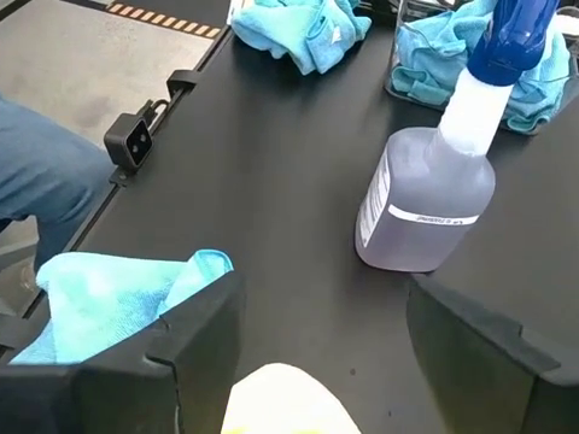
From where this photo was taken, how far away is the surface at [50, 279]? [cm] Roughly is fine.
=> 31 centimeters.
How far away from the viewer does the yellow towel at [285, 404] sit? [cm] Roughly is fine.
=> 23 centimeters.
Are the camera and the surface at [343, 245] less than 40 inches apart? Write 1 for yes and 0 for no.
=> 1
